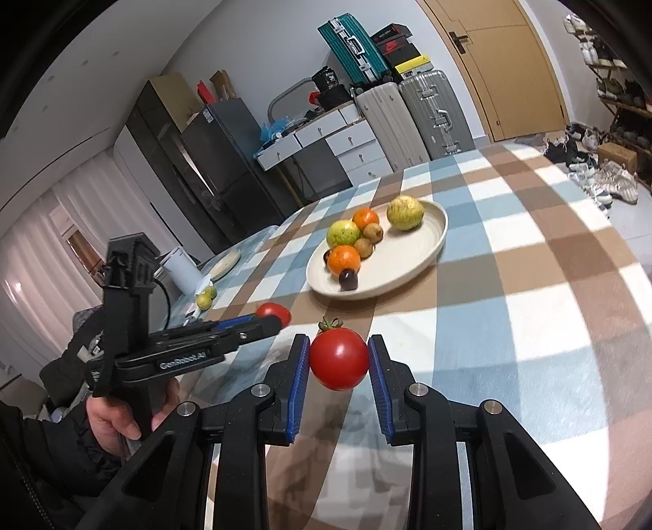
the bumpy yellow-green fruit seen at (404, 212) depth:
36 cm
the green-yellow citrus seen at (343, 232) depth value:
39 cm
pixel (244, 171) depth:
231 cm
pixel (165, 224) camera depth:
319 cm
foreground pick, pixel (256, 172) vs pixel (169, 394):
pixel (169, 394)
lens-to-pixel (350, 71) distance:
153 cm
